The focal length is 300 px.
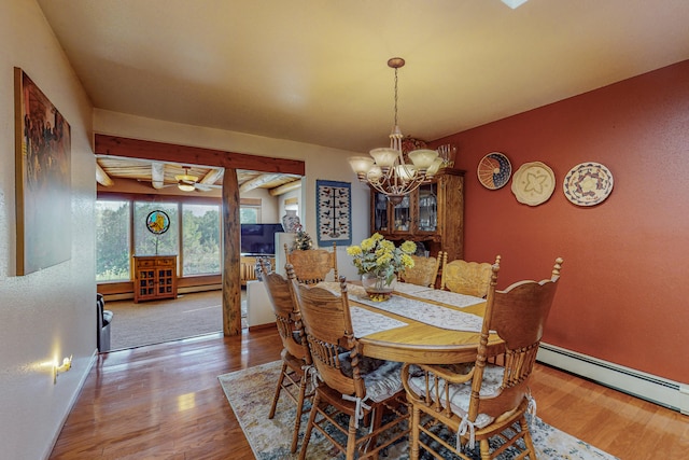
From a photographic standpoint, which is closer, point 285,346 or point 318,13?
point 318,13

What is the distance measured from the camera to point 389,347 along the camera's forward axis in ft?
4.67

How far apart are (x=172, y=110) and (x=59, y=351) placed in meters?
2.33

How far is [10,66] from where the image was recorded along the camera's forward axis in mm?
1309

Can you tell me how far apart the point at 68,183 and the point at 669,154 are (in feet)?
14.6

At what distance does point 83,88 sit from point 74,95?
315mm

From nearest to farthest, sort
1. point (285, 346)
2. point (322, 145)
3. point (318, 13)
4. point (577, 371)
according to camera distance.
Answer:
point (318, 13) → point (285, 346) → point (577, 371) → point (322, 145)

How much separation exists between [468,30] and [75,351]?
367 cm

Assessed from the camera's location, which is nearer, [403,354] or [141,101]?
[403,354]

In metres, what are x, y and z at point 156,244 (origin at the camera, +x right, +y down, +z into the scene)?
(-4.06, 0.30, 6.48)

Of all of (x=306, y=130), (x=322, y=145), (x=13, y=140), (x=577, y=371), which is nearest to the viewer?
(x=13, y=140)

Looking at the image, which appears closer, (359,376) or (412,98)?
(359,376)

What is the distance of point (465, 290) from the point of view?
2582 mm

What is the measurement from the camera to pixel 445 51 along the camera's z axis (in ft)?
6.81

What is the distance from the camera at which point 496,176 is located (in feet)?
11.2

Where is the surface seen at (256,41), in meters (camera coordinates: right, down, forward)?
(-0.58, -1.24, 1.97)

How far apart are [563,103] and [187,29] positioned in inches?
126

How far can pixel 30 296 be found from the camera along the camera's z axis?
154 cm

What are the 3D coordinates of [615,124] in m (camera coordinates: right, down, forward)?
(2.30, -0.89, 2.54)

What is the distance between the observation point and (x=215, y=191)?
7020 mm

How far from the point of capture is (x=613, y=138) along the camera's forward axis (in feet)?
8.38

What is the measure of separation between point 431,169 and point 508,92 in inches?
48.0

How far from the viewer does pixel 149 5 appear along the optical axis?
1652mm
